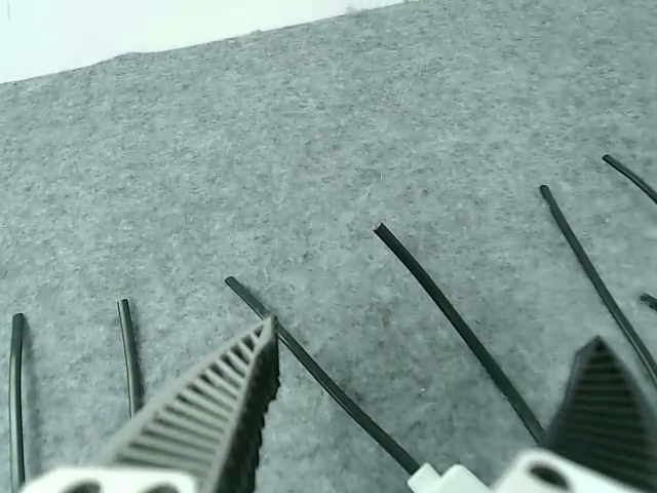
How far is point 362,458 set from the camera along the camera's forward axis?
0.609ft

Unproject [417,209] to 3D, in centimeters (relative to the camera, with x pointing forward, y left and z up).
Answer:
(24.0, -4.8, 1.9)

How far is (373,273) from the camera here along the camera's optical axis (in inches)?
8.83

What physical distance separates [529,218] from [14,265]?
0.863 feet

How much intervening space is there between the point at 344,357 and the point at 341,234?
0.06m

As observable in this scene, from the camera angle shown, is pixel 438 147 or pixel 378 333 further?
pixel 438 147

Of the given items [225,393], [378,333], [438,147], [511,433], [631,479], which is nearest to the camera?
[631,479]

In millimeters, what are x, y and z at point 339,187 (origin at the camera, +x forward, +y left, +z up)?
(249, -8, 31)

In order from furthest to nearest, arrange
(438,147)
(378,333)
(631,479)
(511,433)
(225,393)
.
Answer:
(438,147) → (378,333) → (511,433) → (225,393) → (631,479)

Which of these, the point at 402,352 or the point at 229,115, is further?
the point at 229,115

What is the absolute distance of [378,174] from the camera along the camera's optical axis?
252 mm

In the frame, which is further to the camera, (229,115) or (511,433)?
(229,115)

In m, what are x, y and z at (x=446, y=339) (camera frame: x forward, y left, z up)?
(0.206, -0.054, -0.042)

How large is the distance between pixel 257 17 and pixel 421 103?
5.29 inches

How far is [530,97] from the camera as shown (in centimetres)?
27.1

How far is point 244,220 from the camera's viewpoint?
243 millimetres

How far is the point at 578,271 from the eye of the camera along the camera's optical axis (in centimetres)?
21.7

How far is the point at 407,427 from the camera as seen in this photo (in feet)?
0.62

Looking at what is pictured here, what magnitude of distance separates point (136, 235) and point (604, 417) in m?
0.22

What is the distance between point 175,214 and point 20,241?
8.3 cm

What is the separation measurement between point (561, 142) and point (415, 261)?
110 mm

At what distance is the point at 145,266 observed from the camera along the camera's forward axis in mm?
234

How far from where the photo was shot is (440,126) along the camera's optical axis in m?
0.27
